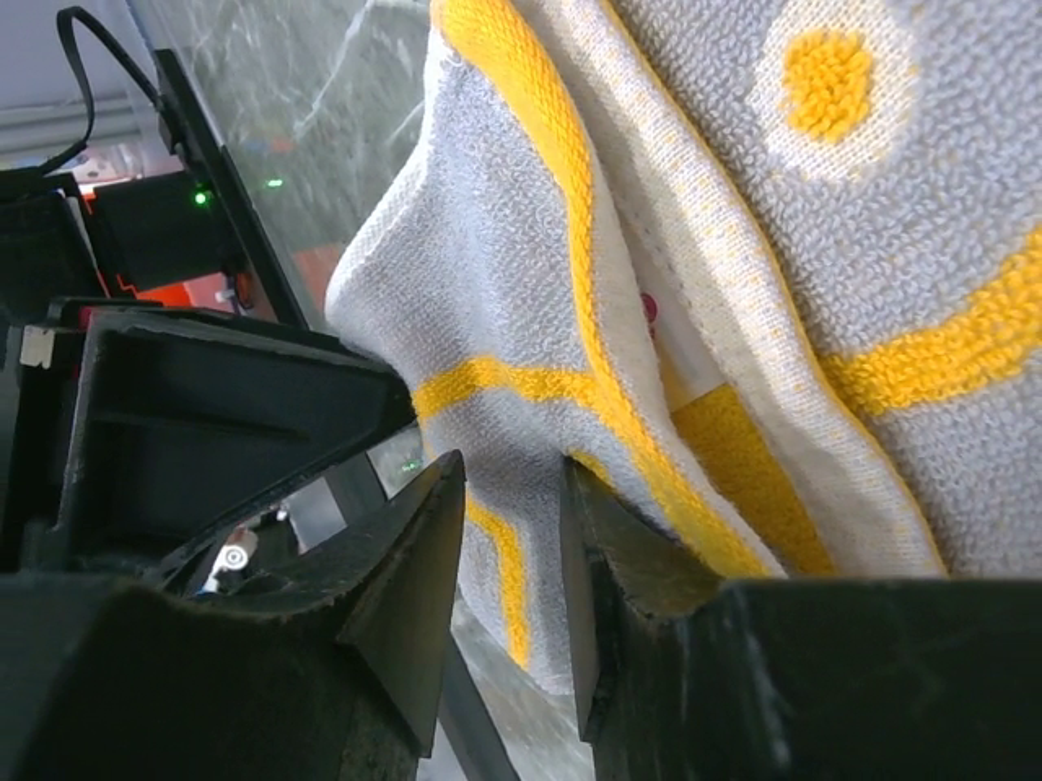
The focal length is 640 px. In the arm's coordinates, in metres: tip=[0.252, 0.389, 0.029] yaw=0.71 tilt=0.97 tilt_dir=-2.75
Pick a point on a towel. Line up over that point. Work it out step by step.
Towel: at (595, 283)
Spot straight below the gripper: (511, 466)
Error right in the picture ≈ 0.027 m
Error up in the picture ≈ 0.057 m
Picture right, in the arm's axes = (cos(yaw), sin(yaw)) = (cos(0.71), sin(0.71)) = (0.758, 0.652)
Picture up, in the arm's axes = (-sin(yaw), cos(yaw)) = (-0.652, 0.758)
Move = error right × picture right + error up × picture up = 0.027 × (0.758, 0.652) + 0.057 × (-0.652, 0.758) = (-0.017, 0.061) m
Goal = tip + move = (0.252, 0.389) + (-0.017, 0.061) = (0.235, 0.450) m
Distance to move = √((-0.017)² + 0.061²) = 0.063 m
Lined up before the move (within 0.02 m)? 0.063 ≥ 0.02, so no
